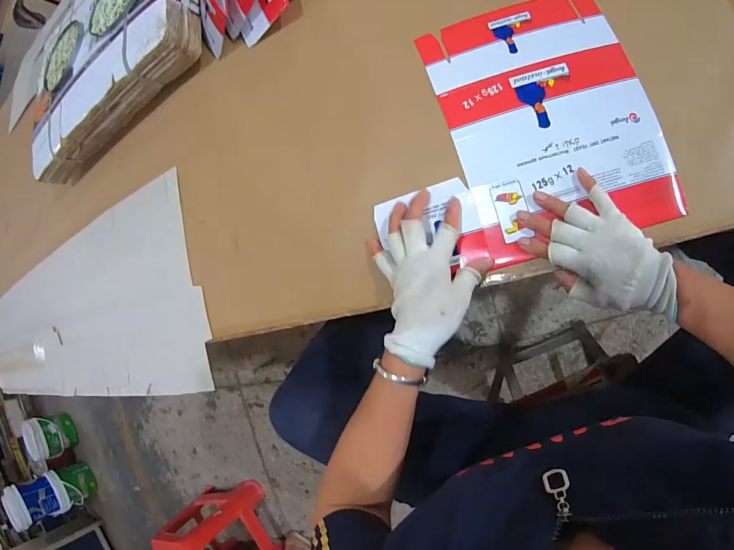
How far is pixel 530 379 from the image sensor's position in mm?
1057

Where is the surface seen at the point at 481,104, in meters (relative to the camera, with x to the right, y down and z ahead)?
(0.126, -0.189, 0.394)

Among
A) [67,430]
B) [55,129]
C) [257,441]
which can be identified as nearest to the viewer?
[55,129]

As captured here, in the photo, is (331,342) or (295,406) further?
(331,342)

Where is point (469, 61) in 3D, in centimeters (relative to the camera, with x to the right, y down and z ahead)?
(11.8, -24.7, 39.5)

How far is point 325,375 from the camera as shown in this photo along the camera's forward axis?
0.551m

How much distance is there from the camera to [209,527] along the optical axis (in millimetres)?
1194

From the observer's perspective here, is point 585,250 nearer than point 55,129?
Yes

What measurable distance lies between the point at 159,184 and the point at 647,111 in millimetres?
718

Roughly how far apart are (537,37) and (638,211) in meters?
0.224

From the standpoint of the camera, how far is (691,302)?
0.869 ft

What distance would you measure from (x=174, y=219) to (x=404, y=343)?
443mm

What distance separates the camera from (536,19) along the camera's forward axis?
1.167 feet

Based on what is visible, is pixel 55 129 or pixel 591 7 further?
pixel 55 129

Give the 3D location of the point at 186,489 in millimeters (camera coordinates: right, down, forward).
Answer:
(-973, 1155, 1728)

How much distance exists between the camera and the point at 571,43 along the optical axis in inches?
13.60

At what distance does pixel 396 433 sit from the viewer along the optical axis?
35.9 centimetres

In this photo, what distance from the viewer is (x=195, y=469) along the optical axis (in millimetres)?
1668

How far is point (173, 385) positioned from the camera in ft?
2.011

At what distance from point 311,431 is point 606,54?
582mm

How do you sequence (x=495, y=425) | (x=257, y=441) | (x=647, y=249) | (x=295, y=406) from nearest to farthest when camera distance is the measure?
(x=647, y=249) → (x=495, y=425) → (x=295, y=406) → (x=257, y=441)

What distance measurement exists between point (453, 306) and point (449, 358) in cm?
82.6

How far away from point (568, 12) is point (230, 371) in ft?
5.213
